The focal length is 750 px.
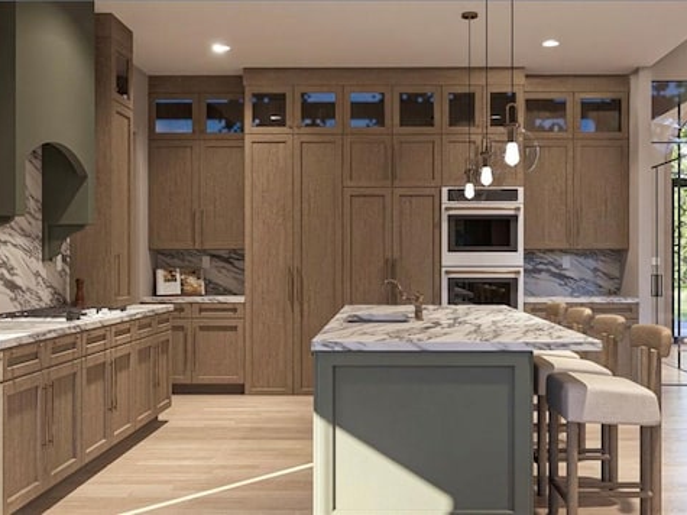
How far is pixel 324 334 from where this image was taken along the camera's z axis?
326cm

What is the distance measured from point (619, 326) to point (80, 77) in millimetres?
3528

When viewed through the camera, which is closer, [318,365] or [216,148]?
[318,365]

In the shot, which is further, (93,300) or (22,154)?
(93,300)

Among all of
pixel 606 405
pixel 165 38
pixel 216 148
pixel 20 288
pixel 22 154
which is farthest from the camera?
pixel 216 148

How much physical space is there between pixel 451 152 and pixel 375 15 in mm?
1786

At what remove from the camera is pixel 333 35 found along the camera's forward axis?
19.1 feet

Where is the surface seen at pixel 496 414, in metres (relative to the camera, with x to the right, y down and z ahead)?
(0.63, 0.64, 3.03)

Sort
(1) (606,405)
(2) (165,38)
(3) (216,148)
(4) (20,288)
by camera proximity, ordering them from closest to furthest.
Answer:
(1) (606,405), (4) (20,288), (2) (165,38), (3) (216,148)

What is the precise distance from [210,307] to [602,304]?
3564 mm

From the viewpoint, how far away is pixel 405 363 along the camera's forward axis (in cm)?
304

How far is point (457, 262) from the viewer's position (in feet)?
21.8

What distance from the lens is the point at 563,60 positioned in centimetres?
647

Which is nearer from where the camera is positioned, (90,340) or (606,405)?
(606,405)

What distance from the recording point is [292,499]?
379 centimetres

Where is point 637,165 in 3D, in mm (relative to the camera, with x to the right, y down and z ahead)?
(2718, -850, 6821)

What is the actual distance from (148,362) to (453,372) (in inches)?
113

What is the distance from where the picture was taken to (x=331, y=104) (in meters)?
6.86

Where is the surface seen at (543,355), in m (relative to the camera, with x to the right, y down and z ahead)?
(1.16, 0.57, 4.30)

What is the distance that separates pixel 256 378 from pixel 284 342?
1.36ft

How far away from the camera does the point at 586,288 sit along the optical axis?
734 cm

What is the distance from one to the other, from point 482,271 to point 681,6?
264 centimetres

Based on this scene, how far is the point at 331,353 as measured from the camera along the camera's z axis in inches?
120
